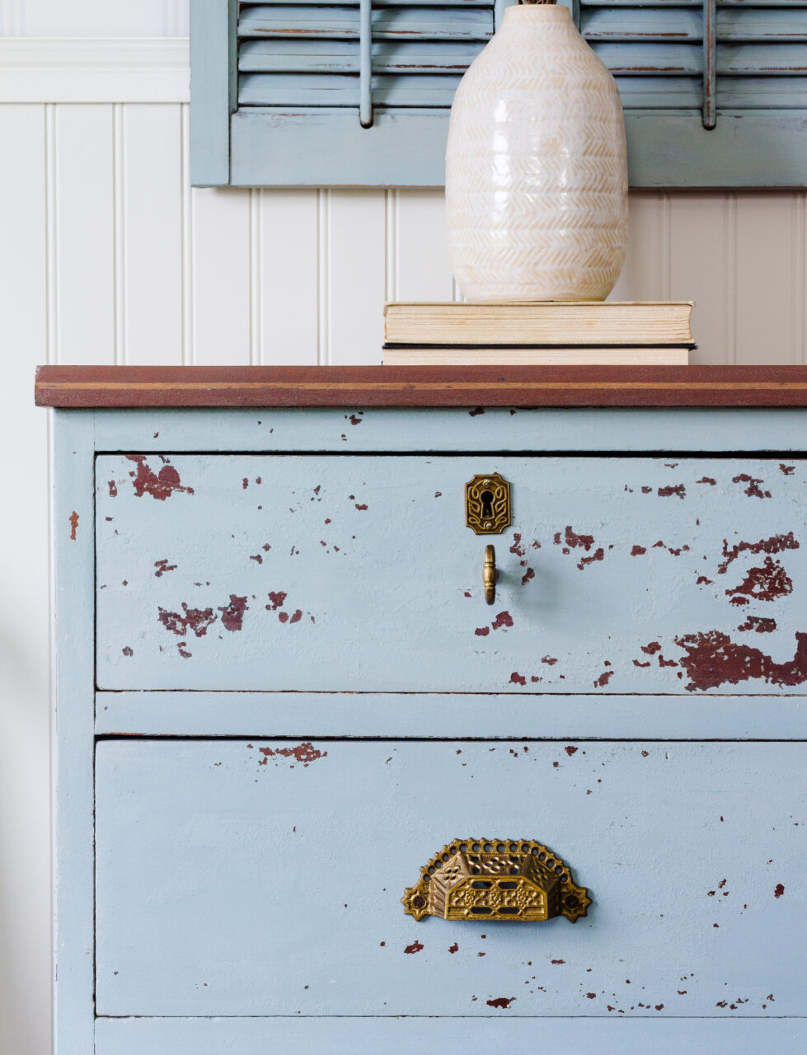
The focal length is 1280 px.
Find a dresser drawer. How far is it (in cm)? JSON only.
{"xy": [365, 829], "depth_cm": 76.0}
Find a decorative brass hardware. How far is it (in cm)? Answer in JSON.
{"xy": [496, 883], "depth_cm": 75.0}
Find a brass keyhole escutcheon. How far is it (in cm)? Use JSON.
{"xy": [487, 504], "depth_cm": 75.8}
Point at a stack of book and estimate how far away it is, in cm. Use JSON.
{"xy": [538, 332], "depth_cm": 79.9}
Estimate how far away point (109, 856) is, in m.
0.76
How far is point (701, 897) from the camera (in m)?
0.76
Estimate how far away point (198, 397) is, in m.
0.75
